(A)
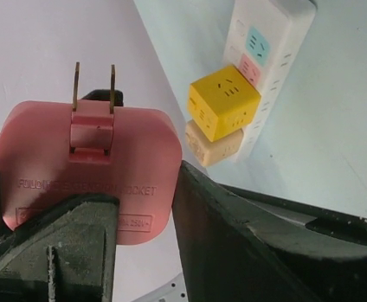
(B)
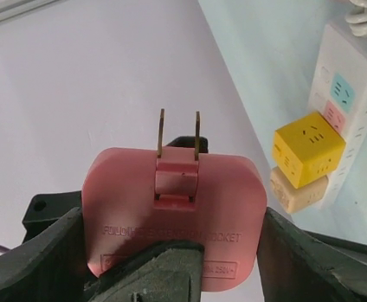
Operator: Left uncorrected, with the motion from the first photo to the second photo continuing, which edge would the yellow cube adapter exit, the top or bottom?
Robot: Bottom.
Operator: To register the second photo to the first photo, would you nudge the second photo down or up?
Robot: Up.
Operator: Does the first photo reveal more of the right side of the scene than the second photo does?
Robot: Yes.
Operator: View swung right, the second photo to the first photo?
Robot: Yes.
